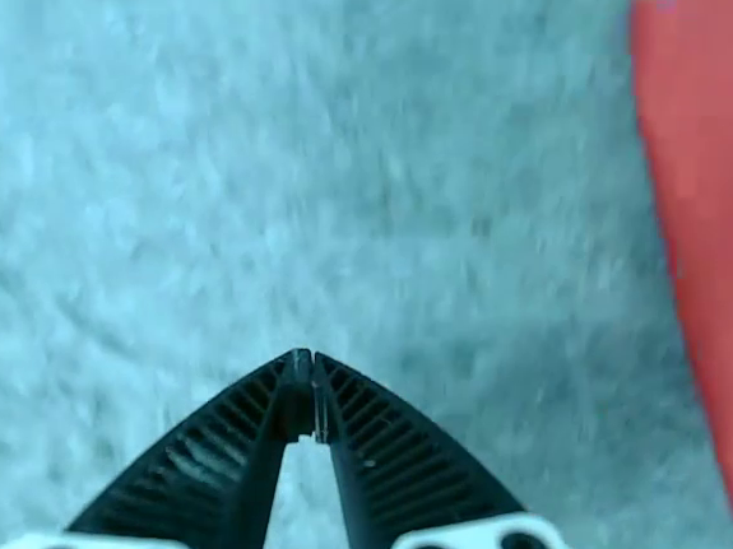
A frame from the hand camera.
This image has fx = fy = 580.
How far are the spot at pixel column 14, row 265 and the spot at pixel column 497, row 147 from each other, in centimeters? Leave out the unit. 12.4
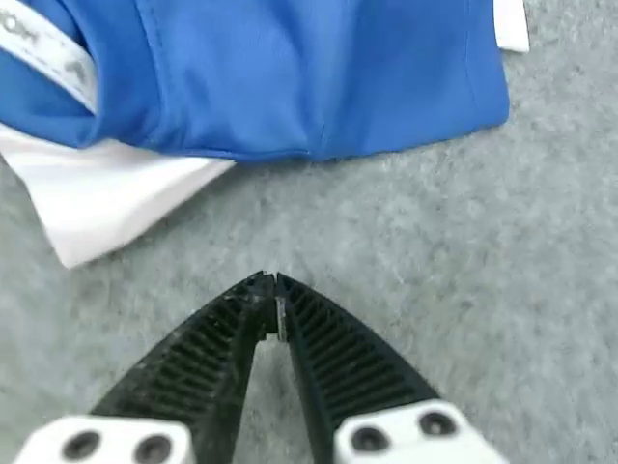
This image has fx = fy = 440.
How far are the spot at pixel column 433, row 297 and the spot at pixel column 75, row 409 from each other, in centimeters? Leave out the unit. 12.8
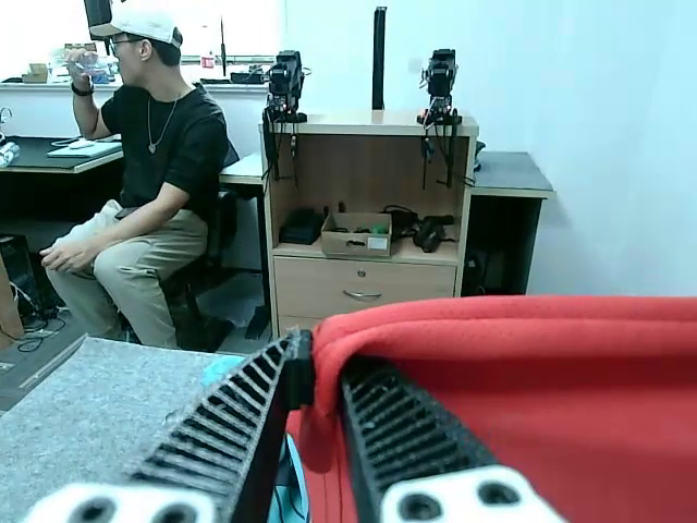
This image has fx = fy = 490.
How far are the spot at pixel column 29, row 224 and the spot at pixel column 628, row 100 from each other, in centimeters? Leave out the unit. 223.1
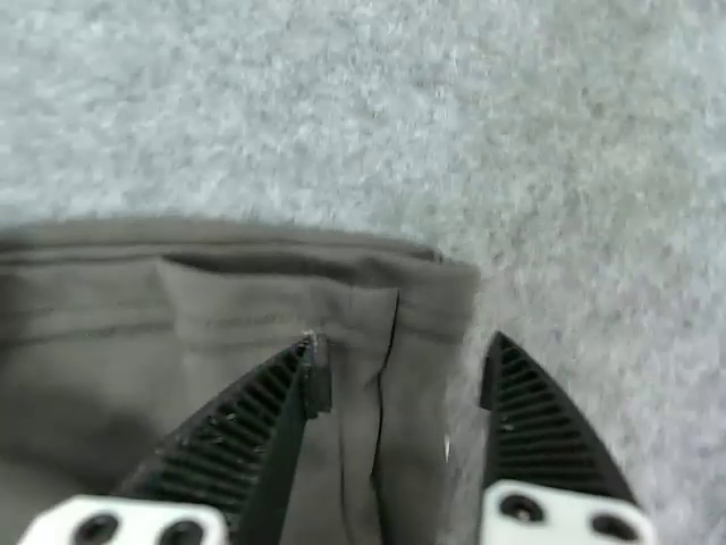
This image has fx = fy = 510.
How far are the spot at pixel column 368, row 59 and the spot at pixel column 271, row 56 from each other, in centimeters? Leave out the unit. 2.5
